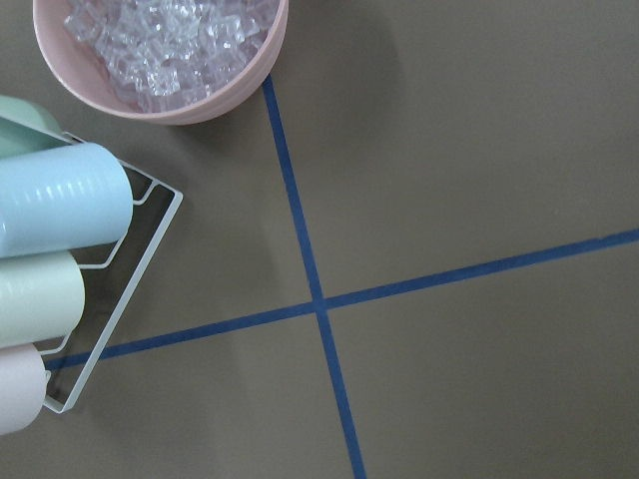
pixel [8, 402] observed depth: 31 centimeters
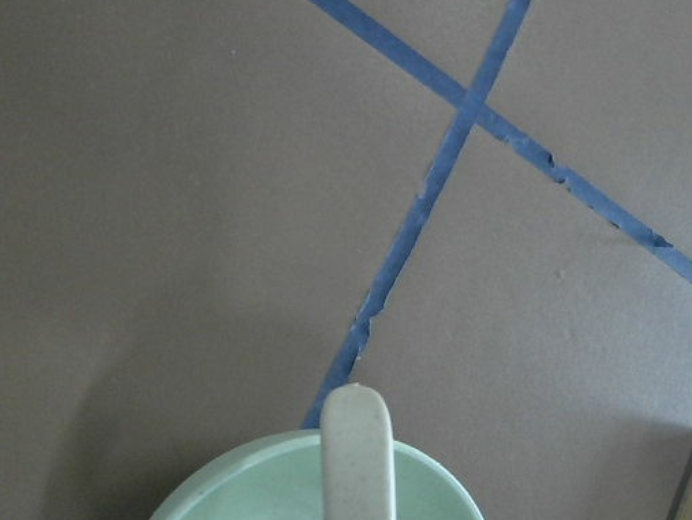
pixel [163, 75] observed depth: 23 centimeters
